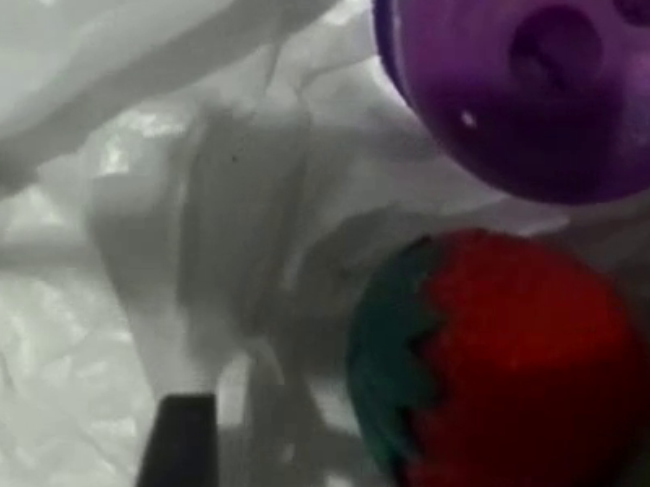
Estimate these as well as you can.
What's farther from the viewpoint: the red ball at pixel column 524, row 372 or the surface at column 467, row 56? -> the red ball at pixel column 524, row 372
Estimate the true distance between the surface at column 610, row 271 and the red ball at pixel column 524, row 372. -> 0.041 m
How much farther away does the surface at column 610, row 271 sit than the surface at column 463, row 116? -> 0.061 m
